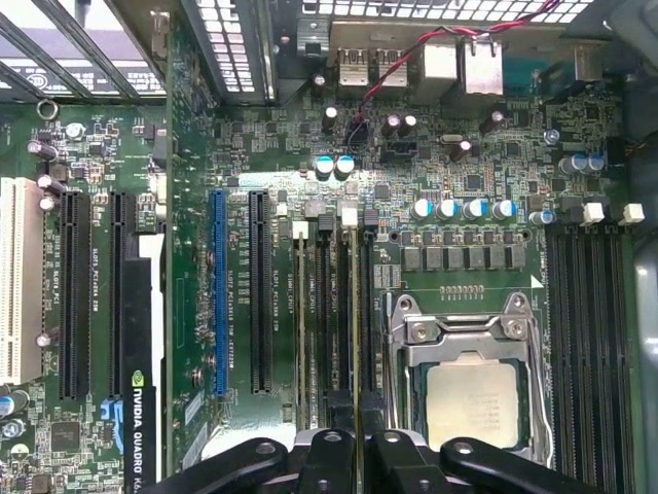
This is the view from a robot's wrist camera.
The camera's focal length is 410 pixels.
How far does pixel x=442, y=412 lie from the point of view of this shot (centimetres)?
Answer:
About 18cm.
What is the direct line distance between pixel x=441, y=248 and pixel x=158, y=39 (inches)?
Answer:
About 6in.
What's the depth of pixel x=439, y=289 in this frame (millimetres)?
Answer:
About 193mm.
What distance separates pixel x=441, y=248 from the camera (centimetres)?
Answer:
About 19cm.
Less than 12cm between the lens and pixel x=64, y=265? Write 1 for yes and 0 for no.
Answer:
0
